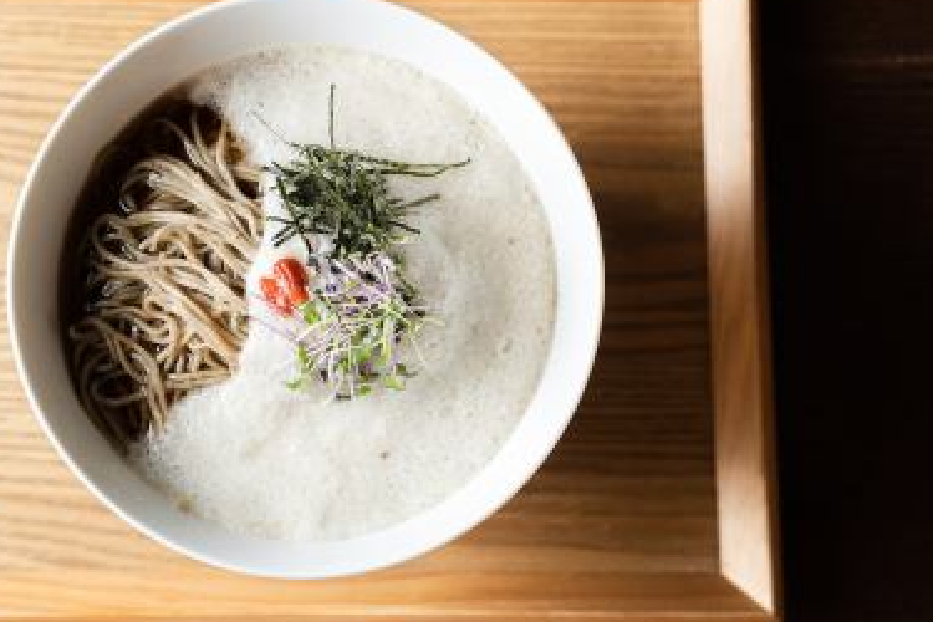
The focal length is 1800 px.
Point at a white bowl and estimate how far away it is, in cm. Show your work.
Location: (222, 46)
Edges: (13, 259), (600, 269)
Apparent span = √((600 − 13)² + (269 − 259)²) = 587 px
Real span ≈ 18.4 cm
Depth = focal length × real span ÷ apparent span = 1800 × 18.4 ÷ 587 = 56.4 cm
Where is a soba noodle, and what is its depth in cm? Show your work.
Location: (167, 274)
Edges: (123, 441), (210, 113)
Apparent span = √((210 − 123)² + (441 − 113)²) = 339 px
Real span ≈ 11.3 cm
Depth = focal length × real span ÷ apparent span = 1800 × 11.3 ÷ 339 = 60.0 cm
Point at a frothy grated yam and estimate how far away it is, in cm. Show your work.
Location: (454, 277)
Edges: (314, 536), (429, 78)
Apparent span = √((429 − 314)² + (536 − 78)²) = 472 px
Real span ≈ 15.3 cm
Depth = focal length × real span ÷ apparent span = 1800 × 15.3 ÷ 472 = 58.3 cm
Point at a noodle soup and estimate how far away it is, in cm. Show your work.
Location: (309, 294)
Edges: (120, 444), (498, 140)
Apparent span = √((498 − 120)² + (444 − 140)²) = 485 px
Real span ≈ 15.8 cm
Depth = focal length × real span ÷ apparent span = 1800 × 15.8 ÷ 485 = 58.6 cm
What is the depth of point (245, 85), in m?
0.591
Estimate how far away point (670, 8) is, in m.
0.633
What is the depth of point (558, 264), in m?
0.578
